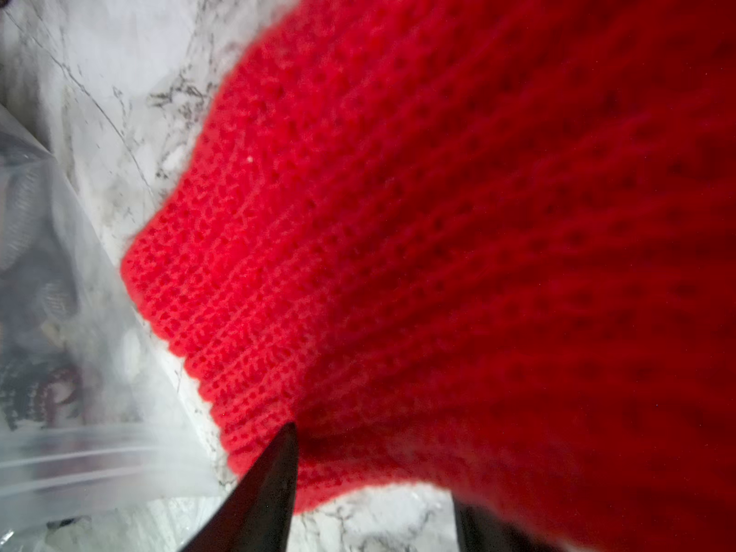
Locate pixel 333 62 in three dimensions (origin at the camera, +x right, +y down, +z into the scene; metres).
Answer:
(-0.008, -0.047, 0.072)

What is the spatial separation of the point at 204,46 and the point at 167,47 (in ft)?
0.07

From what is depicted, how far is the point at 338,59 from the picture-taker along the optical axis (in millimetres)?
72

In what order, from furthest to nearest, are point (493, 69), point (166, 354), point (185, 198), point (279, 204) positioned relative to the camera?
point (166, 354), point (185, 198), point (279, 204), point (493, 69)

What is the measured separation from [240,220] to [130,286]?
0.07 meters

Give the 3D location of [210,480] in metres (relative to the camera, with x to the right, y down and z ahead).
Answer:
(-0.080, 0.097, 0.161)

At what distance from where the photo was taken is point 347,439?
0.303 ft

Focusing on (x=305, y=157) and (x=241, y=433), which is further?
(x=241, y=433)

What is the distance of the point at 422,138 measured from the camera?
0.07 meters

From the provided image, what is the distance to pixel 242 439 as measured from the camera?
0.379 feet

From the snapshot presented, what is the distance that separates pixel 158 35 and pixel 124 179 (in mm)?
63

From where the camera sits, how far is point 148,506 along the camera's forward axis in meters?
0.22

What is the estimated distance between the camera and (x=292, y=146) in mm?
81

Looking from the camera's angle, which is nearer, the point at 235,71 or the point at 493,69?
the point at 493,69

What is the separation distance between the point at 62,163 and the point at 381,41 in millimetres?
200

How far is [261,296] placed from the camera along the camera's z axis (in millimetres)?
97

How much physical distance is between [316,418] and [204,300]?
2.19 inches

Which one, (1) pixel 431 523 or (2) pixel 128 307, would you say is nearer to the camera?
(1) pixel 431 523

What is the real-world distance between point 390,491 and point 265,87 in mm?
124

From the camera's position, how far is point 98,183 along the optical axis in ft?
0.52

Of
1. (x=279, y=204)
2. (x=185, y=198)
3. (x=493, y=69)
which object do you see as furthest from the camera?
(x=185, y=198)

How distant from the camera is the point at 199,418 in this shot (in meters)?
0.15

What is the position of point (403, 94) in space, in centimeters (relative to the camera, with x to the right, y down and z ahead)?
(0.8, -3.7, 6.7)
